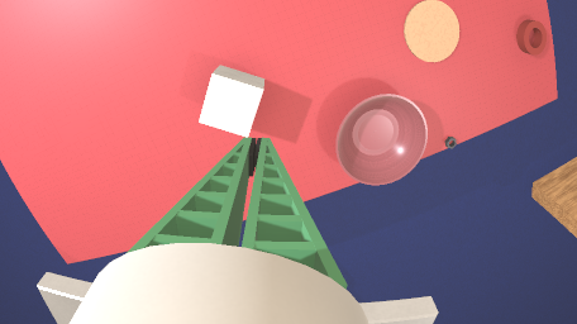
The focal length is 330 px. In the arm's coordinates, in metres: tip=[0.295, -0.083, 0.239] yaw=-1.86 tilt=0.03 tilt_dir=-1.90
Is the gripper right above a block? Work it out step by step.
Block: at (232, 100)
Spot straight below the gripper: (265, 62)
Gap right in the picture: about -0.038 m
Gap up in the picture: about -0.035 m
Picture right, in the arm's axes = (cos(yaw), sin(yaw)) = (cos(-1.86), sin(-1.86)) = (-0.285, -0.958)
Picture up, in the arm's axes = (-sin(yaw), cos(yaw)) = (0.958, -0.285)
Move = gap right * picture right + gap up * picture up = -0.038 * (-0.285, -0.958) + (-0.035) * (0.958, -0.285) = (-0.023, 0.046) m
Target = tip + move = (0.295, -0.083) + (-0.023, 0.046) = (0.272, -0.037) m
Length of the move = sqrt((-0.023)^2 + 0.046^2) = 0.051 m
Lined up (within 0.02 m)? 0.051 >= 0.02, so no
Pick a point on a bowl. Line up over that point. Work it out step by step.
Bowl: at (381, 139)
Spot straight below the gripper: (265, 62)
Gap right in the picture: about 0.166 m
Gap up in the picture: about -0.105 m
Picture right, in the arm's axes = (cos(yaw), sin(yaw)) = (cos(-1.86), sin(-1.86)) = (-0.285, -0.958)
Picture up, in the arm's axes = (-sin(yaw), cos(yaw)) = (0.958, -0.285)
Move = gap right * picture right + gap up * picture up = 0.166 * (-0.285, -0.958) + (-0.105) * (0.958, -0.285) = (-0.148, -0.129) m
Target = tip + move = (0.295, -0.083) + (-0.148, -0.129) = (0.147, -0.212) m
Length of the move = sqrt((-0.148)^2 + (-0.129)^2) = 0.196 m
Lined up before the move (within 0.02 m)? 0.196 >= 0.02, so no
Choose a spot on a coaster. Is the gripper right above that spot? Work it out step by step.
Coaster: at (432, 31)
Spot straight below the gripper: (265, 62)
Gap right in the picture: about 0.226 m
Gap up in the picture: about 0.055 m
Picture right, in the arm's axes = (cos(yaw), sin(yaw)) = (cos(-1.86), sin(-1.86)) = (-0.285, -0.958)
Picture up, in the arm's axes = (-sin(yaw), cos(yaw)) = (0.958, -0.285)
Move = gap right * picture right + gap up * picture up = 0.226 * (-0.285, -0.958) + 0.055 * (0.958, -0.285) = (-0.012, -0.232) m
Target = tip + move = (0.295, -0.083) + (-0.012, -0.232) = (0.283, -0.315) m
Length of the move = sqrt((-0.012)^2 + (-0.232)^2) = 0.232 m
Lined up (within 0.02 m)? 0.232 >= 0.02, so no
